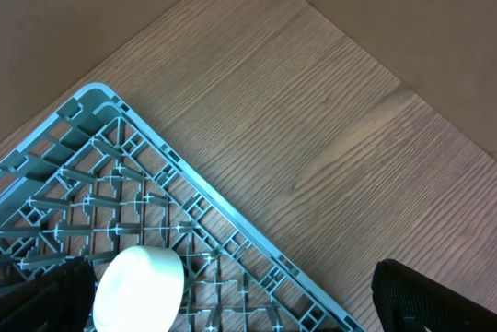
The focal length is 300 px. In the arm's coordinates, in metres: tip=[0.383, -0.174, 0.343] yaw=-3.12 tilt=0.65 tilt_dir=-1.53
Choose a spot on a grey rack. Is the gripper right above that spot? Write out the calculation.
Grey rack: at (50, 210)
Where the gripper would land: (236, 241)
Gap right in the picture: about -0.277 m
Gap up in the picture: about 0.040 m
Picture right, in the arm's axes = (cos(yaw), sin(yaw)) = (cos(-3.12), sin(-3.12)) = (-1.000, -0.022)
Picture up, in the arm's axes = (-sin(yaw), cos(yaw)) = (0.022, -1.000)
Move = gap right * picture right + gap up * picture up = -0.277 * (-1.000, -0.022) + 0.040 * (0.022, -1.000) = (0.278, -0.034) m
Goal = tip + move = (0.383, -0.174) + (0.278, -0.034) = (0.661, -0.208) m
Length of the move = sqrt(0.278^2 + (-0.034)^2) = 0.280 m
Lined up (within 0.02 m)? 0.280 >= 0.02, so no
